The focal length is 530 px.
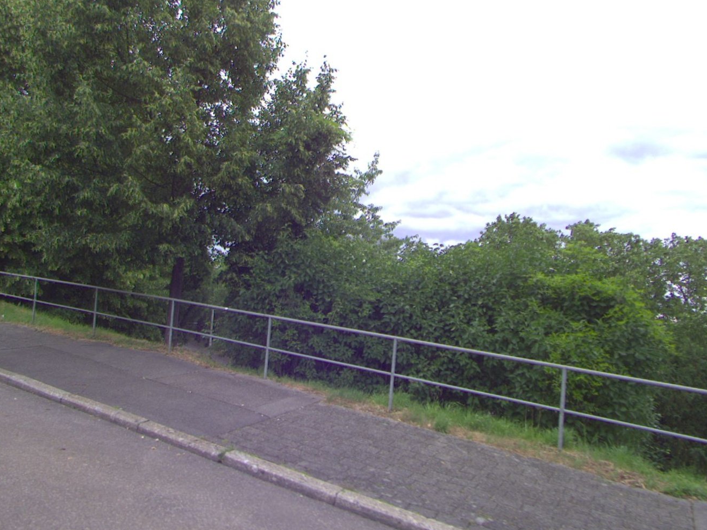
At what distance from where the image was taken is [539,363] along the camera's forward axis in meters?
7.29

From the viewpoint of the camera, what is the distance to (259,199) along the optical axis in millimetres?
9927

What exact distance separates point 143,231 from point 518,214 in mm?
47798

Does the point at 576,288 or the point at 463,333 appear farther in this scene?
the point at 463,333

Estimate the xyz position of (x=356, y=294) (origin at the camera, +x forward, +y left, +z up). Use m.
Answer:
(8.70, -0.05, -0.47)

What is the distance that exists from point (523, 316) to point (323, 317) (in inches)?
123

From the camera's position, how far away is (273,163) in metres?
9.92

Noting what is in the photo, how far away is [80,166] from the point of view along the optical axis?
27.7 feet

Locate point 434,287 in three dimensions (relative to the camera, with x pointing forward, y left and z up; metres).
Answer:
(9.12, -1.37, -0.38)

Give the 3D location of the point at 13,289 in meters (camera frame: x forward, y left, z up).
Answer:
(13.44, 8.89, -0.61)

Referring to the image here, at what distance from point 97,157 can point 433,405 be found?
6.46 m

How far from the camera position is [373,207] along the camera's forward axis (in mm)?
19144

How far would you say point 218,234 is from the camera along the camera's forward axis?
9.38 metres

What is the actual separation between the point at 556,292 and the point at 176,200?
6579mm

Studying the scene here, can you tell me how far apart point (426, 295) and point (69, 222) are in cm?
619

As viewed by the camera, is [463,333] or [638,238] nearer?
[463,333]

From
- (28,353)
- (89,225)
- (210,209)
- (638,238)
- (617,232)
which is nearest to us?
(28,353)

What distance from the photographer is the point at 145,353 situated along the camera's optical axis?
850 centimetres

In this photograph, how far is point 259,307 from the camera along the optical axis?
29.0ft

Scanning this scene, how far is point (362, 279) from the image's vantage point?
9011mm

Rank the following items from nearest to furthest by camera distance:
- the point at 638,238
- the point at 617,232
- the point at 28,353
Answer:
the point at 28,353 → the point at 638,238 → the point at 617,232

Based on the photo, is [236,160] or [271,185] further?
[271,185]

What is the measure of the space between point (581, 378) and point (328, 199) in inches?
200
